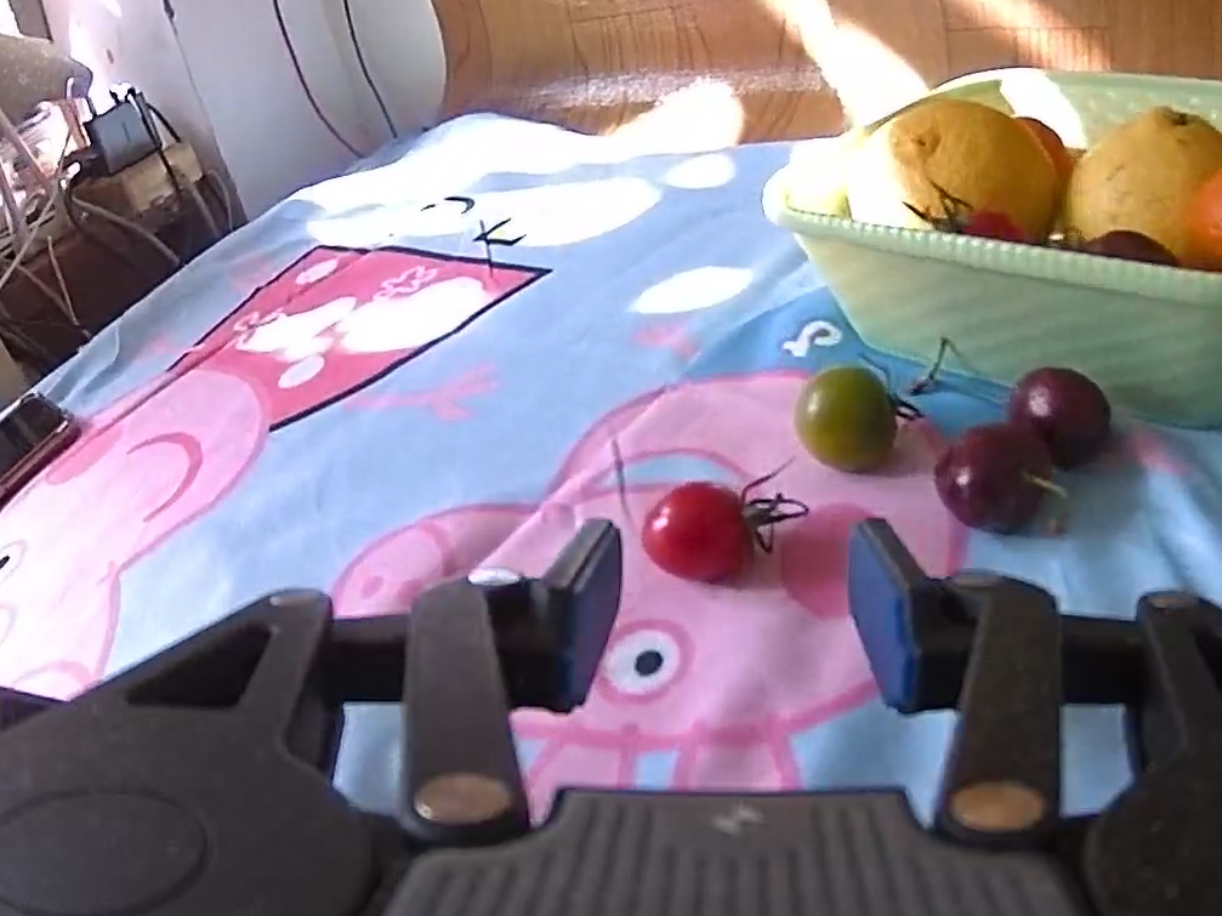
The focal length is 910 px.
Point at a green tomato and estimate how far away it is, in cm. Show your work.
Position in the image: (847, 415)
Edges: (837, 469), (854, 367)
Size in pixels = √((854 − 837)² + (469 − 367)²) = 103 px
True size ≈ 2.7 cm
Distance = focal length × true size ÷ size in pixels = 910 × 2.7 ÷ 103 = 23.9 cm
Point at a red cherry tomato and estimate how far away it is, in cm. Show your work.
Position in the image: (699, 530)
Edges: (644, 522), (751, 540)
Size in pixels = √((751 − 644)² + (540 − 522)²) = 109 px
True size ≈ 2.6 cm
Distance = focal length × true size ÷ size in pixels = 910 × 2.6 ÷ 109 = 21.7 cm
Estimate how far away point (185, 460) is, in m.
0.325
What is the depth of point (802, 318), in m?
0.310
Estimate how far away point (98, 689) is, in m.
0.060
